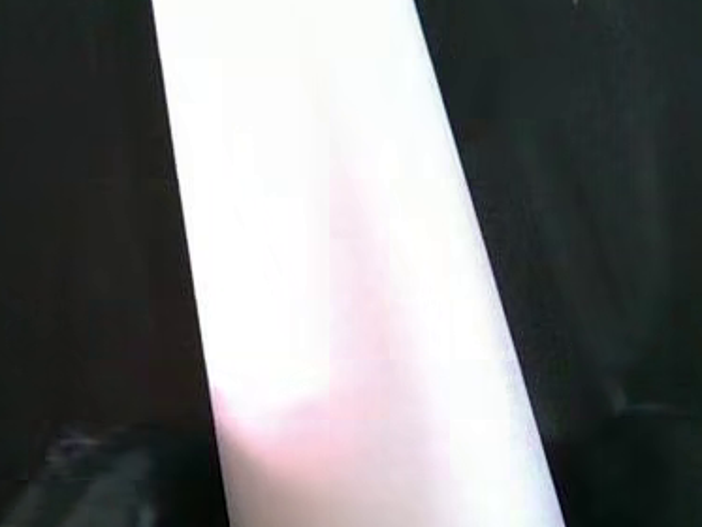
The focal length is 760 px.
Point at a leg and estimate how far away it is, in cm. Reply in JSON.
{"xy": [367, 411], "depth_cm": 7.9}
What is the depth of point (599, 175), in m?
0.11
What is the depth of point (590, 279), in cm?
10.3
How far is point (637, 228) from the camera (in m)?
0.10
